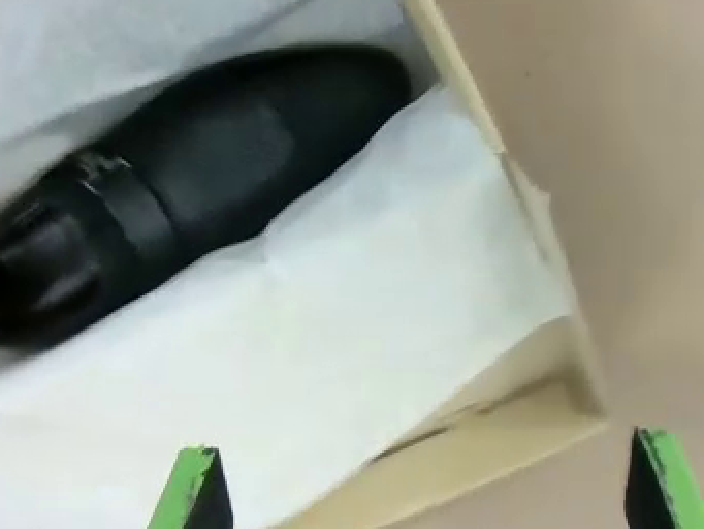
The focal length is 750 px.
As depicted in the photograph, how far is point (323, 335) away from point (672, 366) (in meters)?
0.26

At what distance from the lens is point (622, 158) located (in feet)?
1.36

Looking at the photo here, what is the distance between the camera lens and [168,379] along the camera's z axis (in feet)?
1.14

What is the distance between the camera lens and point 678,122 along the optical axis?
0.41 metres

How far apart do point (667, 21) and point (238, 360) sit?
11.87 inches

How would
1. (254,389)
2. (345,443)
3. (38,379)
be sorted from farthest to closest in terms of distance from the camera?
(345,443) > (254,389) > (38,379)

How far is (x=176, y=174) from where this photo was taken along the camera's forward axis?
33.4 centimetres

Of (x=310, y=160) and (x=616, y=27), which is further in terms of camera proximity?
(x=616, y=27)

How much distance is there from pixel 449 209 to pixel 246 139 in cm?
10.2

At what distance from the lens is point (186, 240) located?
1.111 ft

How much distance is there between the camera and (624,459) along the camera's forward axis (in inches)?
19.24

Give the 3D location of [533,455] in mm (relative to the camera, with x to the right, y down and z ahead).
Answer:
(111, 118, 440)

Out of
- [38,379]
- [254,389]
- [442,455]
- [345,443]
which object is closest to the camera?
[38,379]

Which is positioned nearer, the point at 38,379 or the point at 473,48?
the point at 38,379

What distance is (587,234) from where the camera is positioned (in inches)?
17.00

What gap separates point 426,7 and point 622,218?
213mm

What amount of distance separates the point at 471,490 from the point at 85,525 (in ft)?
0.84

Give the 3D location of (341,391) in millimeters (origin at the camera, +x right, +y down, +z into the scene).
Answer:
(-6, 67, 392)

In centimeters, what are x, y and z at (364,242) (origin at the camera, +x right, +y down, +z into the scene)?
(0.5, -0.9, 30.9)

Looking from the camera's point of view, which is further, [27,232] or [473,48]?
[473,48]

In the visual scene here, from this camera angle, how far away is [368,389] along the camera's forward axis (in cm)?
39.6

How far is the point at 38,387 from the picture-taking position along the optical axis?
1.091 ft

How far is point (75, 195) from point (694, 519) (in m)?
0.30
